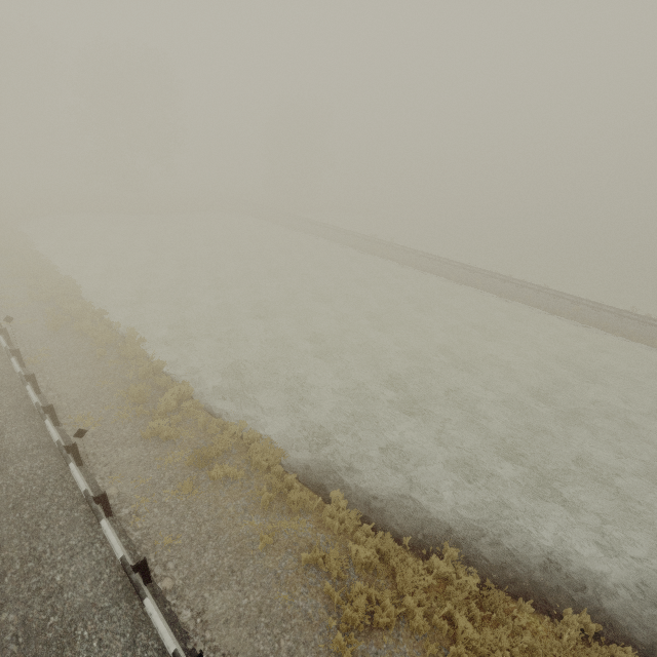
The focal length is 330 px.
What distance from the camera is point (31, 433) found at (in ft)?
31.3

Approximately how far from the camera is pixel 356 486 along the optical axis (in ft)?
32.6

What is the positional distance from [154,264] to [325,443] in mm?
21519

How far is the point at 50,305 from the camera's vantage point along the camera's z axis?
16688mm

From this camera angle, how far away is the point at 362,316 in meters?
22.0

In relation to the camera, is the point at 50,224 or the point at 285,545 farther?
the point at 50,224

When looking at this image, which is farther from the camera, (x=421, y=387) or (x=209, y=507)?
(x=421, y=387)

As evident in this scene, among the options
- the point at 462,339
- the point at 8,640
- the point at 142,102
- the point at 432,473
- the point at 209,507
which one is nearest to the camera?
the point at 8,640

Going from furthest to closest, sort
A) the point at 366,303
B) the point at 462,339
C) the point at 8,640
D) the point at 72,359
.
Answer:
the point at 366,303, the point at 462,339, the point at 72,359, the point at 8,640

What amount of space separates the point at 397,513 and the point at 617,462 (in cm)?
955

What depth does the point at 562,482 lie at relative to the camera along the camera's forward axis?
1125 cm

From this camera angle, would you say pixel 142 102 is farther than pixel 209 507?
Yes

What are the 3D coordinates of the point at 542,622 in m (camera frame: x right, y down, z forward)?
(4.75, 6.53, 7.30)

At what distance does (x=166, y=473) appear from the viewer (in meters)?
9.16

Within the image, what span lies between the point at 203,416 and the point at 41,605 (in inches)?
224

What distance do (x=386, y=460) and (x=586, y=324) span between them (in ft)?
73.2

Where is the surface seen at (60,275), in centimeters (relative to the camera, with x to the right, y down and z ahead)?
(-1586, -312, 1941)

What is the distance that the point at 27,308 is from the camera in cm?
1612

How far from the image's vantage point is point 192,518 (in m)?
8.15

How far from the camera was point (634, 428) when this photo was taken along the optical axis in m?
14.5

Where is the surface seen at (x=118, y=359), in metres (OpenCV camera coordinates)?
(-8.56, 1.28, 13.39)
